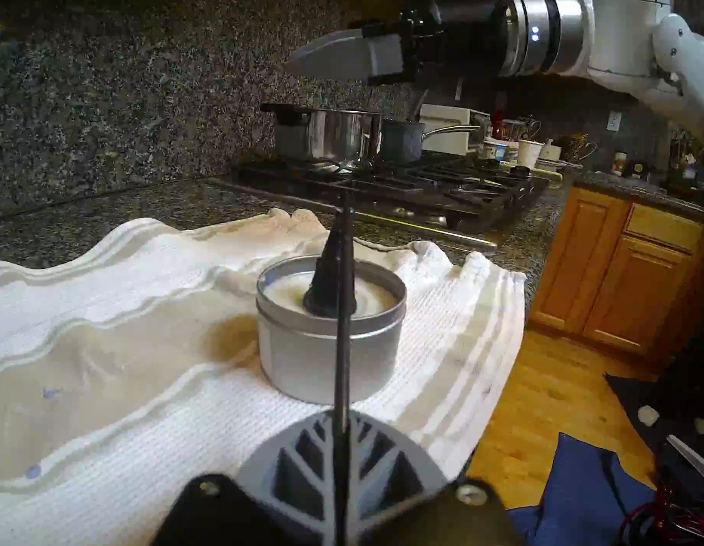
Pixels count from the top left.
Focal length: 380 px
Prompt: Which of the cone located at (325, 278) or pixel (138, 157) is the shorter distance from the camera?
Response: The cone located at (325, 278) is closest.

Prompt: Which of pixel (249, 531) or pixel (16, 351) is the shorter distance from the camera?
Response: Pixel (249, 531) is closest.

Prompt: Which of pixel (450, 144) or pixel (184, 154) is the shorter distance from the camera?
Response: Pixel (184, 154) is closest.

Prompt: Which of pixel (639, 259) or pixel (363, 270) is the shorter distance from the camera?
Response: Pixel (363, 270) is closest.

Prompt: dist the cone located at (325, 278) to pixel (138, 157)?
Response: roughly 57.5 cm

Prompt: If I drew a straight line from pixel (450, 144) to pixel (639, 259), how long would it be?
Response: roughly 111.5 cm

